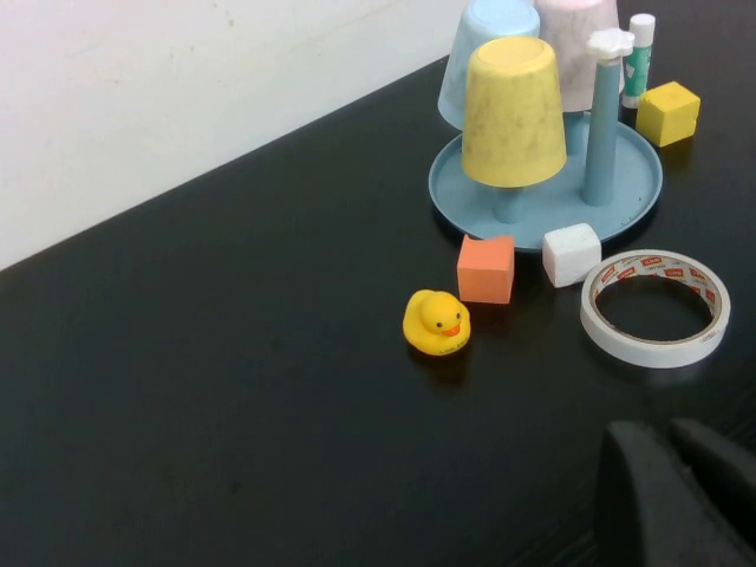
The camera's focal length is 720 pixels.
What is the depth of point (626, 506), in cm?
9.8
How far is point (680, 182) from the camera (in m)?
0.611
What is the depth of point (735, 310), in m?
0.504
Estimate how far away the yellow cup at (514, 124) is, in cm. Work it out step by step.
Physical size ≈ 10.5 cm
Edges: (514, 37), (514, 187)
Apparent size = 187 - 37 = 150 px
Distance from the camera = focal length · physical size / apparent size = 720 · 10.5 / 150 = 50.4 cm
